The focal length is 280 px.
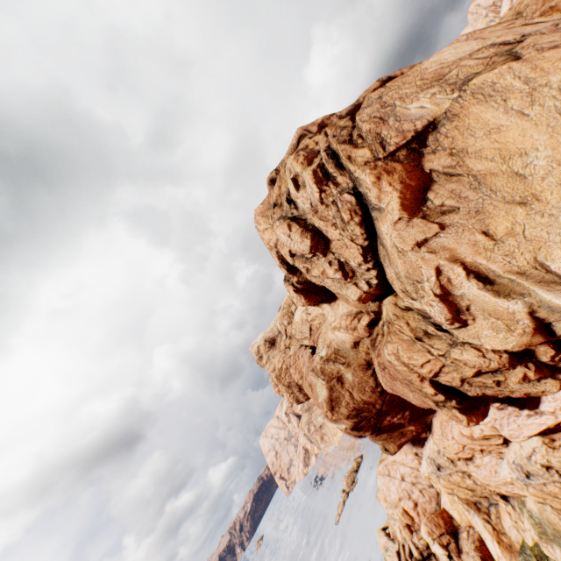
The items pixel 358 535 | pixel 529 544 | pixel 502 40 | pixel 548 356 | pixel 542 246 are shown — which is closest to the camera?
pixel 542 246

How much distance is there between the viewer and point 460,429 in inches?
961

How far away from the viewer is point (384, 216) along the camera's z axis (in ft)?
53.0

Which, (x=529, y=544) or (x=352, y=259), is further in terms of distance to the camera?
(x=529, y=544)

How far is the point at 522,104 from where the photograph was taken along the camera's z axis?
13.2m

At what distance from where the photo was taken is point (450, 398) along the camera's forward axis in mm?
17844

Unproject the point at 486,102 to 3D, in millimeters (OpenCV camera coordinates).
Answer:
(10609, -9206, 14477)

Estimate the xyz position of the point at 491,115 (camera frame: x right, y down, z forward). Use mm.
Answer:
(10622, -8325, 14133)

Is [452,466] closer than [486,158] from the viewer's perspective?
No

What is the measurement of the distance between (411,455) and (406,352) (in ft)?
89.8

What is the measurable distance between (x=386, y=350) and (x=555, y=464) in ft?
48.9

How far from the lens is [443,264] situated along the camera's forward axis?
13922 millimetres

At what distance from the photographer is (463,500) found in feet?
100

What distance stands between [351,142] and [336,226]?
5796 millimetres

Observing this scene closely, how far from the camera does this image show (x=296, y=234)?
1934 cm

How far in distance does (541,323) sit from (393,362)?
8.14m

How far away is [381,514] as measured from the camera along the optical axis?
178ft

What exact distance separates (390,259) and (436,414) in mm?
22938

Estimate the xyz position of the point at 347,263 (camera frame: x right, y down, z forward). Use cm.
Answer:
(463, -118, 1936)

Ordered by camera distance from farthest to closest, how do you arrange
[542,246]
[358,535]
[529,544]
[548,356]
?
[358,535] > [529,544] > [548,356] > [542,246]

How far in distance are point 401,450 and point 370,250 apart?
32977 mm

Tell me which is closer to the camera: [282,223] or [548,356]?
[548,356]

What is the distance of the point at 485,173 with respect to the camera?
14.4 m
